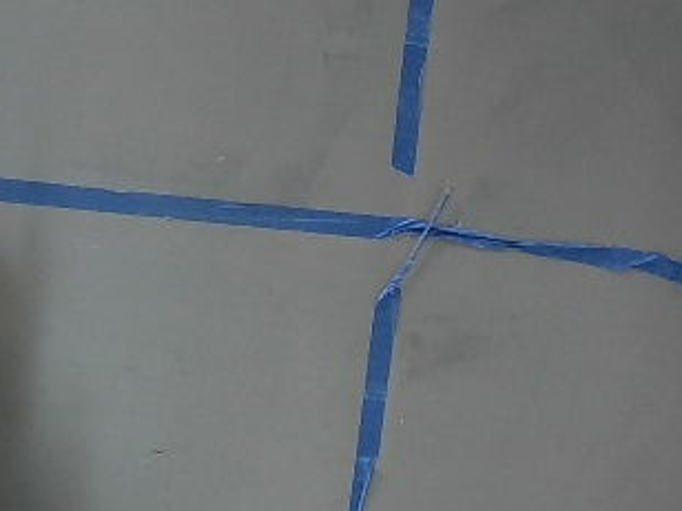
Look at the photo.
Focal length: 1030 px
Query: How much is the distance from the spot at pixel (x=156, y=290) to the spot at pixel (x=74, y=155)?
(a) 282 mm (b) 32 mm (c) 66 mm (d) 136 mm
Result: (c)
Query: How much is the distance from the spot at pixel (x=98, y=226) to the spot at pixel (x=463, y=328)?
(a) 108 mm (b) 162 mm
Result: (b)
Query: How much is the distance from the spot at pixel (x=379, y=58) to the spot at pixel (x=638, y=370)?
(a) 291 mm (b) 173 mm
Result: (b)
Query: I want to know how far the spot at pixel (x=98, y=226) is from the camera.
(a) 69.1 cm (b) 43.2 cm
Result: (b)
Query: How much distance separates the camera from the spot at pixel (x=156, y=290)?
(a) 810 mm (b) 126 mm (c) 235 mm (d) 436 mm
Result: (d)
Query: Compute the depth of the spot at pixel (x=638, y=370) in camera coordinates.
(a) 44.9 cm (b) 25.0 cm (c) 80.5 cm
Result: (a)
